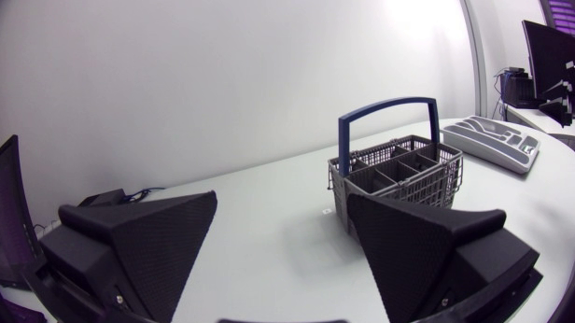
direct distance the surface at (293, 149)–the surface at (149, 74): 61.0 centimeters.
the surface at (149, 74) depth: 58.8 centimeters.
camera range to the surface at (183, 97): 64.6 centimeters.
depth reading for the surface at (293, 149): 79.6 centimeters.
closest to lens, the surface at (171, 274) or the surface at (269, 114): The surface at (171, 274).
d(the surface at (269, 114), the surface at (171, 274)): 70.4 centimeters.
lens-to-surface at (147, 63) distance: 57.4 centimeters.
